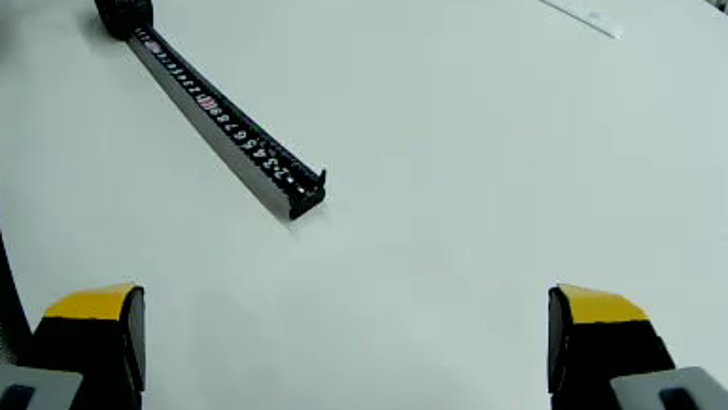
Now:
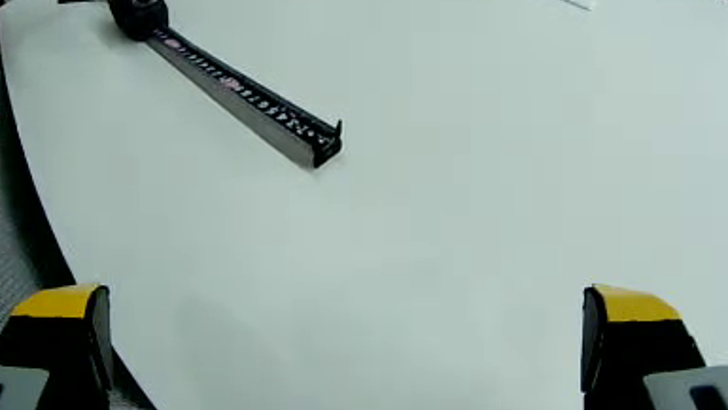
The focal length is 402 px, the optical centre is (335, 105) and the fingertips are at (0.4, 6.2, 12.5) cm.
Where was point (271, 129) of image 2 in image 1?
[246, 168]
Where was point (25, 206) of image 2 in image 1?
out of view
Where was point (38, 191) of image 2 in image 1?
out of view
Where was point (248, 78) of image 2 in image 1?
[228, 100]
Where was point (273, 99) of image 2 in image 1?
[252, 129]
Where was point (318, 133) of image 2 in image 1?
[299, 180]
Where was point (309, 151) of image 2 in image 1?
[285, 201]
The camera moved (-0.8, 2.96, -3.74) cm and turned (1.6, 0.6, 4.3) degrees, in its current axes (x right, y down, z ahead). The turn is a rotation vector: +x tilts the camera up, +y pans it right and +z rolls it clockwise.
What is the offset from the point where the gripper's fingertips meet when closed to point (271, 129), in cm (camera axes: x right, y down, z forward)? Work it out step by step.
In image 1: (246, 168)
Lens distortion: small
Corrected for the turn = (246, 168) rotated by (-1.6, -0.6, -4.3) degrees = (247, 186)
Disparity in y = 186 - 129 = 57 px
Pixels from centre = 186 - 105 = 81 px
Depth = (focal length * move down - pixels from centre * move ahead) / disparity = (402 * 2.96 - 81 * (-3.74)) / 57 = (1189.92 - (-302.94)) / 57 = 1492.86 / 57 = 26.2 cm
Right of the camera = (x - centre x) * depth / focal length = (271 - 335) * 26.2 / 402 = -4.2 cm
Down from the camera = (y - centre y) * depth / focal length = (129 - 105) * 26.2 / 402 = 1.6 cm
Offset = (right, down, depth) - fingertips = (-4.2, 1.6, 26.2) - (0.4, 6.2, 12.5) = (-4.6, -4.6, 13.7) cm
Between the fingers? no
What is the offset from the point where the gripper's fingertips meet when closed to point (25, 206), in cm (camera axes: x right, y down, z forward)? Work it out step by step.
In image 1: out of view, so can't triangulate
Estimated depth ≈ 22.8 cm
Right of the camera ≈ -23.3 cm
Down from the camera ≈ 7.6 cm
Offset = (right, down, depth) - fingertips = (-23.3, 7.6, 22.8) - (0.4, 6.2, 12.5) = (-23.7, 1.4, 10.3) cm
Between the fingers? no
